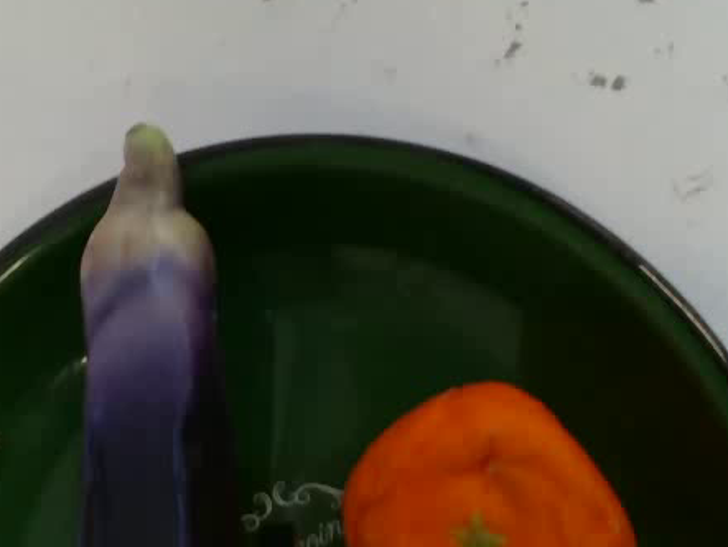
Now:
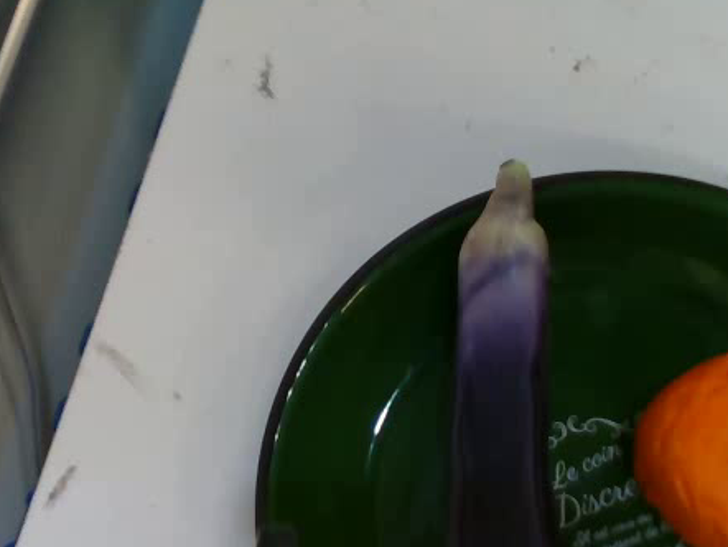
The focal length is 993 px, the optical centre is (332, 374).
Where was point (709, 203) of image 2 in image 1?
[421, 172]
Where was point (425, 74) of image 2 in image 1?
[73, 16]
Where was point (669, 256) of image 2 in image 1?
[388, 249]
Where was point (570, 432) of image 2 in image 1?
[277, 506]
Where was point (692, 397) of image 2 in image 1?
[394, 462]
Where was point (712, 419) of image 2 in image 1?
[420, 494]
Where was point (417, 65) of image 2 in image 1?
[62, 3]
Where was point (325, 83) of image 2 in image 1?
out of view
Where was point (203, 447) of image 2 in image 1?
out of view
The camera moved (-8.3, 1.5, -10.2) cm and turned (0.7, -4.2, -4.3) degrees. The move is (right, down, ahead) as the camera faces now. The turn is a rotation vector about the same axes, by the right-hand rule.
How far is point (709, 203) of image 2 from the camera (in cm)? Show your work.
In image 1: (421, 172)
Lens distortion: small
Without the rotation = (421, 172) rotated by (-0.7, 4.2, 4.3) degrees = (509, 193)
Disparity in x = 509 − 709 = -200 px
Pixels from centre = 509 − 332 = 177 px
Depth = (focal length × move right − pixels from centre × move ahead) ÷ disparity = (993 × (-8.3) − 177 × (-10.2)) ÷ (-200) = (-8241.9 − (-1805.4)) ÷ (-200) = -6436.5 ÷ (-200) = 32.2 cm
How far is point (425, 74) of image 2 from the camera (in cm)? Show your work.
In image 1: (73, 16)
Lens distortion: small
Without the rotation = (73, 16) rotated by (-0.7, 4.2, 4.3) degrees = (177, 20)
Disparity in x = 177 − 425 = -248 px
Pixels from centre = 177 − 332 = -155 px
Depth = (focal length × move right − pixels from centre × move ahead) ÷ disparity = (993 × (-8.3) − (-155) × (-10.2)) ÷ (-248) = (-8241.9 − 1581) ÷ (-248) = -9822.9 ÷ (-248) = 39.6 cm
